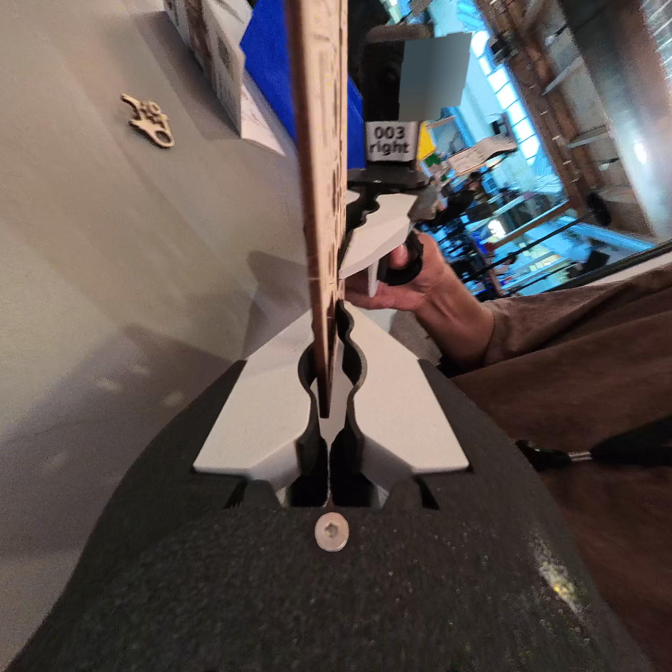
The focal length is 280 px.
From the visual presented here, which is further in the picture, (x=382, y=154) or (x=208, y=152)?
(x=208, y=152)

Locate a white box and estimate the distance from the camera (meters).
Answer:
[218,65], 0.284 meters

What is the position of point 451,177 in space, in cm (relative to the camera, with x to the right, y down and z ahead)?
(93.2, -127.4, 227.3)

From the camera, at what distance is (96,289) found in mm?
141

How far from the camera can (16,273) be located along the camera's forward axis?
12.0 centimetres

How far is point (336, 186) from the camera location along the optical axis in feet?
0.334

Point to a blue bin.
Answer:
(269, 58)

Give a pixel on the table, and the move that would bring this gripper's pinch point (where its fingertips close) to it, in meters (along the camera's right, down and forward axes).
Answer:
(109, 254), offset (-0.123, -0.030, 0.001)

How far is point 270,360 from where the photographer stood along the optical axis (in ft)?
0.317

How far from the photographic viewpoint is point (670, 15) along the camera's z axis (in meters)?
2.219

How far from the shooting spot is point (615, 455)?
23.1 cm

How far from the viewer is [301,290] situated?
11.24 inches

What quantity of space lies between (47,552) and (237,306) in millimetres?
149

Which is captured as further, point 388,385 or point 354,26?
point 354,26

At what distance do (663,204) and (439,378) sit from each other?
15.899 feet

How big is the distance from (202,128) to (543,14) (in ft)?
22.131

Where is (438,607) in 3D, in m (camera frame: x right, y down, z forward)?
(0.015, 0.040, 0.041)

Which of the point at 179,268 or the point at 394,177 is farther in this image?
the point at 394,177

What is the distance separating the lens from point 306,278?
0.303 meters

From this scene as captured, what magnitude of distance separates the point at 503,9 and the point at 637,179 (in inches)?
150.39
